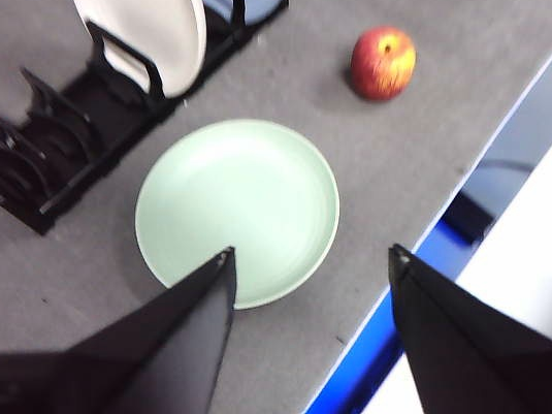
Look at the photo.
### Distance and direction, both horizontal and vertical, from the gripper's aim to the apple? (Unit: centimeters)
7.7 cm right / 1.1 cm up

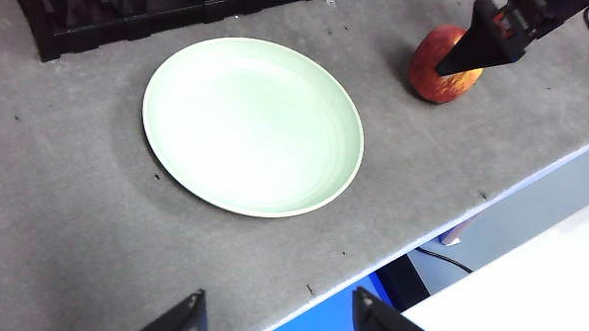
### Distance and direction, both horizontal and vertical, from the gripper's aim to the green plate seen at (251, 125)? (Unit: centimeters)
2.7 cm left / 0.1 cm up

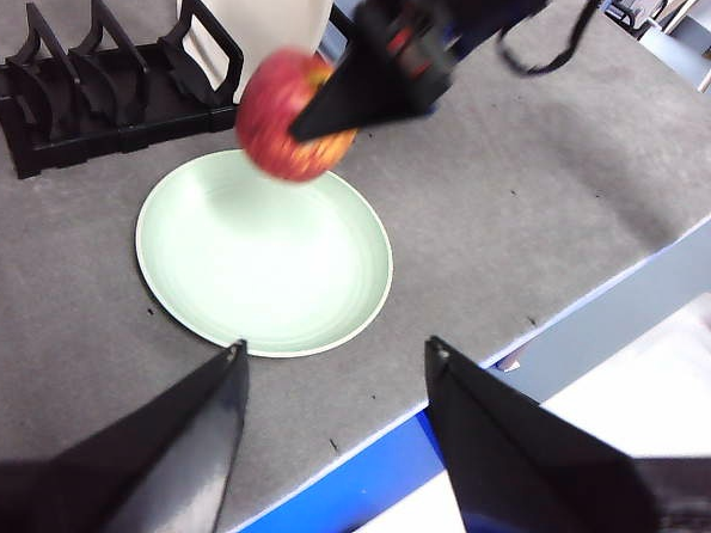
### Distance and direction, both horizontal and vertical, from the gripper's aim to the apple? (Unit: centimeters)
2.7 cm left / 5.4 cm up

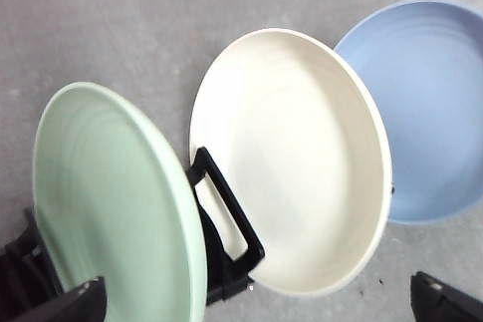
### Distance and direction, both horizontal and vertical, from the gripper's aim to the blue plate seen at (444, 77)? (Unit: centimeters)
16.2 cm right / 3.1 cm up

